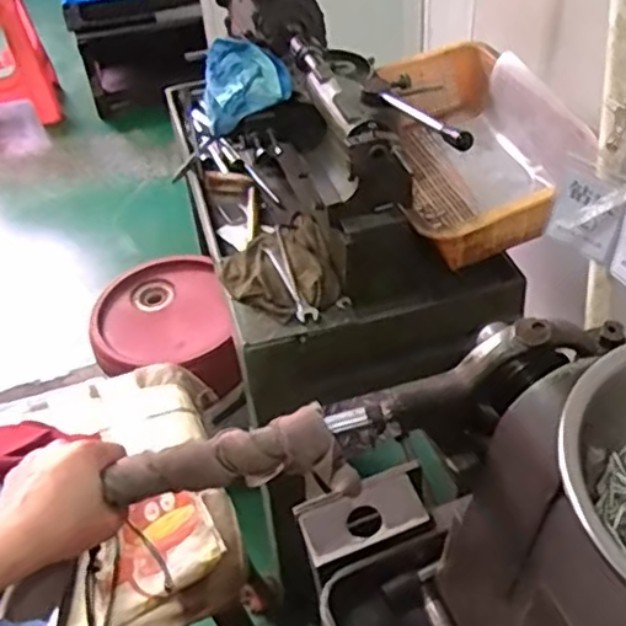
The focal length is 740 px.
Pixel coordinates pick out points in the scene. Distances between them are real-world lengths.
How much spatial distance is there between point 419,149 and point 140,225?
1.31 meters

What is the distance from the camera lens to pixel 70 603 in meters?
0.70

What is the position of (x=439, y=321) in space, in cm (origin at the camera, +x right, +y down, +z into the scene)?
(16.3, 1.0, 94.5)

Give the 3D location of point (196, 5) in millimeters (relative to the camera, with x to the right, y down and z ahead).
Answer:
(-406, -1064, 2495)

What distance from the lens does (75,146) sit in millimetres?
2714

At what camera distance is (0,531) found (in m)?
0.48

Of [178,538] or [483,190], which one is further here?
[483,190]

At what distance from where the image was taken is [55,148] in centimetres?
271.2

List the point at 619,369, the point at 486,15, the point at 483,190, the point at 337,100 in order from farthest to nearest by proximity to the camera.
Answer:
the point at 486,15 → the point at 483,190 → the point at 337,100 → the point at 619,369

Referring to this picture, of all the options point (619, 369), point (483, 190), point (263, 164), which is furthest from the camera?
point (263, 164)

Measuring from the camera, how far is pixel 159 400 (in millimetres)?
876

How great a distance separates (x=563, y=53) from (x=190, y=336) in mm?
843

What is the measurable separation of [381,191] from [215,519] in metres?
0.42

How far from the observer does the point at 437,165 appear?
3.765 feet

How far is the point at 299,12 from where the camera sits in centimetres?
102.3

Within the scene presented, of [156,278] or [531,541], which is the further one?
[156,278]

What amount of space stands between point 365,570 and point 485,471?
0.20 m

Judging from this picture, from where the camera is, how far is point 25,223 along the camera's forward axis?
255.6cm

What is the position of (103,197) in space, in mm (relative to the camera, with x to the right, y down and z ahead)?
(-692, -386, 2463)

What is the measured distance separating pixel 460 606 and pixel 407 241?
1.368ft

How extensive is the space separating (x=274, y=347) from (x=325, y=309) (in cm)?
7.6

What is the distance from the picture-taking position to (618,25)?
536 millimetres
